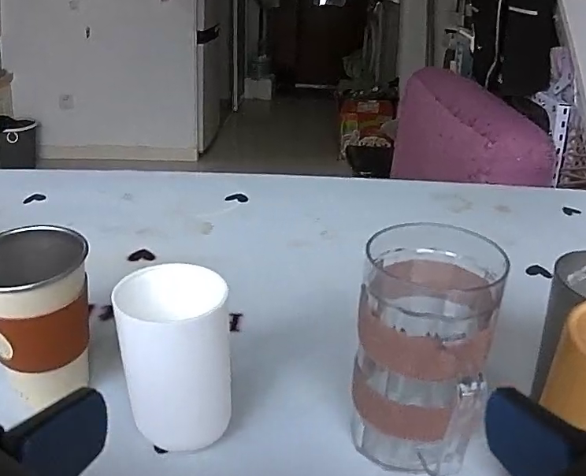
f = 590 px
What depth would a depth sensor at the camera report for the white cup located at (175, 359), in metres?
0.29
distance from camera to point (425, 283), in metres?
0.30
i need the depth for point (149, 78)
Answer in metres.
2.80
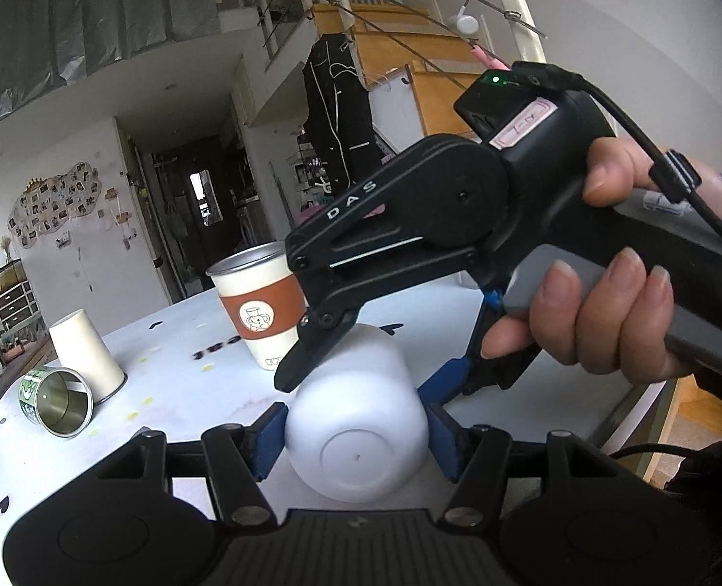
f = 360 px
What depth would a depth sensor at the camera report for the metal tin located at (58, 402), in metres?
0.28
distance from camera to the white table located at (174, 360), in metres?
0.39
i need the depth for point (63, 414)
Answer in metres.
0.28
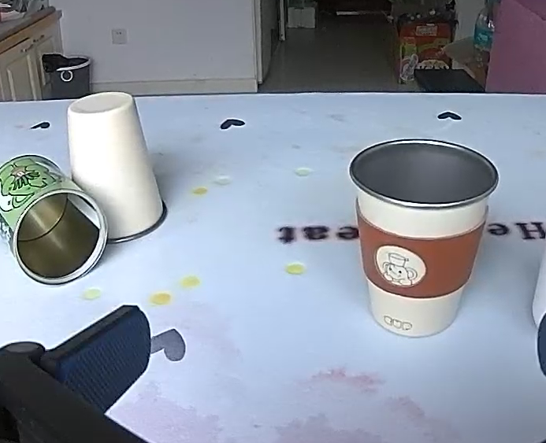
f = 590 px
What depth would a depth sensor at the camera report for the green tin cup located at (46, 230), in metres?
0.43
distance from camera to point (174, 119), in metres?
0.68
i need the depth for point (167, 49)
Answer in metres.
2.86
